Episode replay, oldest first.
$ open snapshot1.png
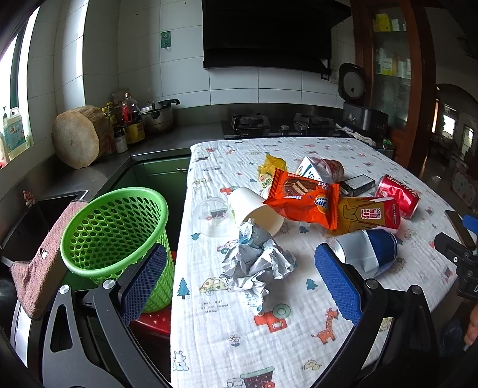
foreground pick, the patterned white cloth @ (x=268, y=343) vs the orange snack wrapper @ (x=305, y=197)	The patterned white cloth
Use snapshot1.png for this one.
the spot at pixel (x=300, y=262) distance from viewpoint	24.4 cm
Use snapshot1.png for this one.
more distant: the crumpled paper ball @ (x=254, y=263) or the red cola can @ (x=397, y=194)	The red cola can
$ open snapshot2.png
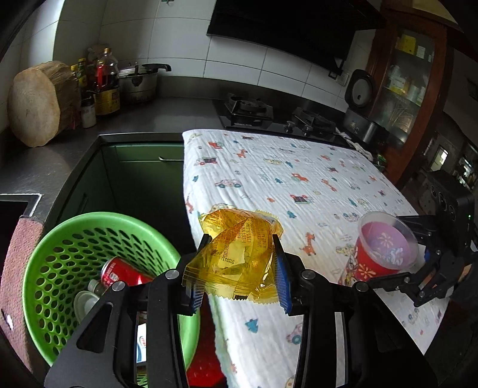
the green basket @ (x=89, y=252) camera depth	22.7 cm
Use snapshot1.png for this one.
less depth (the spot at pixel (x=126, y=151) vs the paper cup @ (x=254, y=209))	The paper cup @ (x=254, y=209)
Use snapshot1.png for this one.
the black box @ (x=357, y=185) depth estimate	37.9 cm
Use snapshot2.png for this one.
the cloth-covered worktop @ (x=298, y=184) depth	41.5 cm
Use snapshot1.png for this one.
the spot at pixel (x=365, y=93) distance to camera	104.0 cm
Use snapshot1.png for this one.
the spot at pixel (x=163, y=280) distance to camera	34.4 cm
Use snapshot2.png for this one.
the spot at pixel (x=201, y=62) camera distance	80.4 cm
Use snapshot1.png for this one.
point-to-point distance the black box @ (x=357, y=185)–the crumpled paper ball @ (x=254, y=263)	32.8 cm
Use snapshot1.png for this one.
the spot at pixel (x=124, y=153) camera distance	75.7 cm
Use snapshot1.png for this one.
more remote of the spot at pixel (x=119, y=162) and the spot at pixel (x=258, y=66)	The spot at pixel (x=258, y=66)
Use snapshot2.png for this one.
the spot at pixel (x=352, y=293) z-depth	6.4 cm
